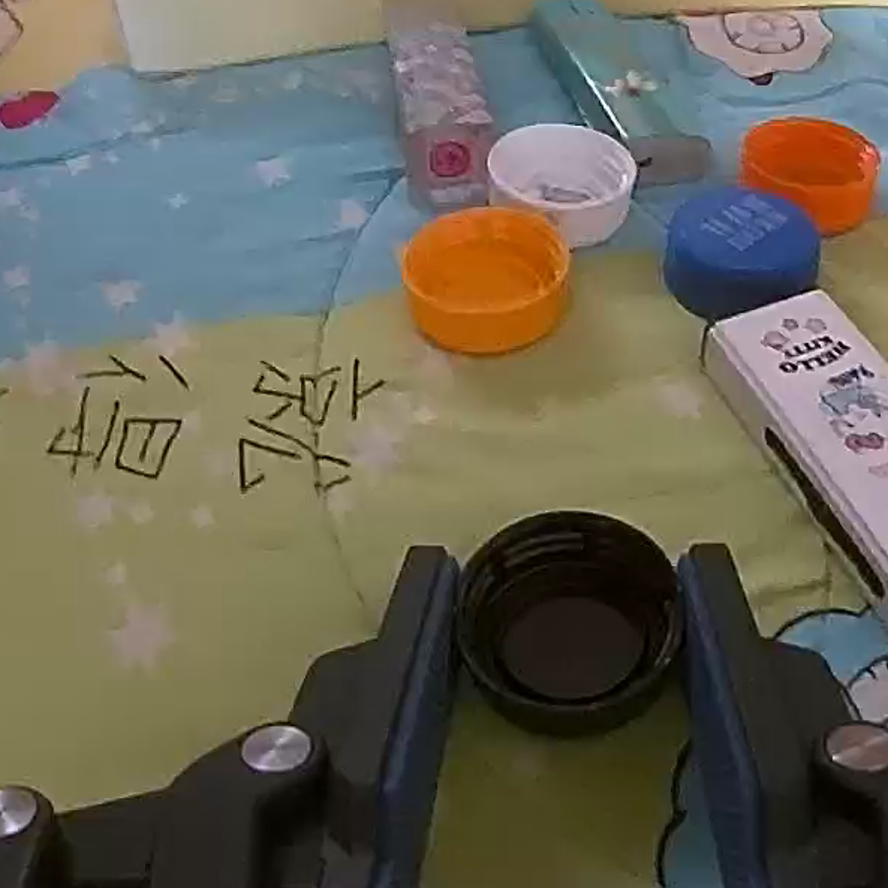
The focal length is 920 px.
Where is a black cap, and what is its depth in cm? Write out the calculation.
Position in the image: (565, 620)
Endpoints: (570, 512), (570, 739)
Apparent span = 739 - 512 = 227 px
Actual span ≈ 3.0 cm
Distance = focal length * actual span / apparent span = 920 * 3.0 / 227 = 12.2 cm
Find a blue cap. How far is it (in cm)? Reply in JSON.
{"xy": [739, 250], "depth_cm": 16.5}
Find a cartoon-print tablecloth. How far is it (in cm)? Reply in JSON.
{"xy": [59, 484], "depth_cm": 13.6}
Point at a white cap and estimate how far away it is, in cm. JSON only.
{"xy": [565, 181], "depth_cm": 18.6}
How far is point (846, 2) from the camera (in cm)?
27.0
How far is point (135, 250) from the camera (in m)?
0.18
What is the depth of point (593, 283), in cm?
17.7
